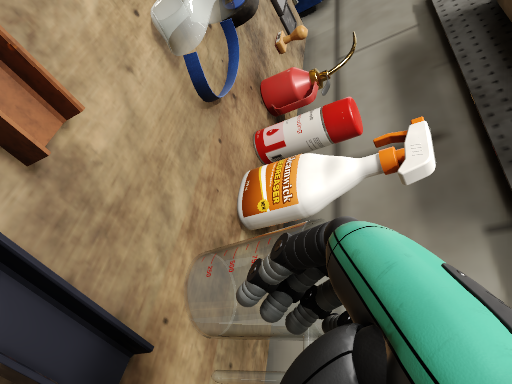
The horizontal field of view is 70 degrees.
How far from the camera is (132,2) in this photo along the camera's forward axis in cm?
44.8

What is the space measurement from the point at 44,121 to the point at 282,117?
0.551 meters

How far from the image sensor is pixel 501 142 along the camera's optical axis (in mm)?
516

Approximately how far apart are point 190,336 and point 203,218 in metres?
0.140

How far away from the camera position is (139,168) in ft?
1.277

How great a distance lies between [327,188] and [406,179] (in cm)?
9.6

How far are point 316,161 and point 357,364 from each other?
433 mm

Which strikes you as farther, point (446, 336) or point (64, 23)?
point (64, 23)

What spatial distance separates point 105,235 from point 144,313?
8.3 cm

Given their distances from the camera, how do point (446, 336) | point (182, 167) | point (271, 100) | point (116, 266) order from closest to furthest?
point (446, 336), point (116, 266), point (182, 167), point (271, 100)

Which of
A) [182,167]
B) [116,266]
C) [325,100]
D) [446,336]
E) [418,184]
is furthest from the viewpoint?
[325,100]

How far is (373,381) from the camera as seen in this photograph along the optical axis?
0.085m

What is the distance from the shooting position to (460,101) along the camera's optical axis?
0.639 metres

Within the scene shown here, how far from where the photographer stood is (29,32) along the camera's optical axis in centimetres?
31.7

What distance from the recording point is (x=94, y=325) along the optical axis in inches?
11.41

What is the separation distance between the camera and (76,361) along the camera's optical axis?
27.6 centimetres

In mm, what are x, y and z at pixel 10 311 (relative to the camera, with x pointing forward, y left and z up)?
(246, 165, -80)

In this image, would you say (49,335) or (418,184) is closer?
(49,335)

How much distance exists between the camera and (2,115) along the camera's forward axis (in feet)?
0.819

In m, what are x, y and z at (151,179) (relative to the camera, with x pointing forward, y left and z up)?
(0.401, 0.114, 0.014)

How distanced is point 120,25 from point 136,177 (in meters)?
0.181

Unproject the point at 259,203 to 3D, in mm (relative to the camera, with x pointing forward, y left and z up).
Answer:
(513, -5, -16)
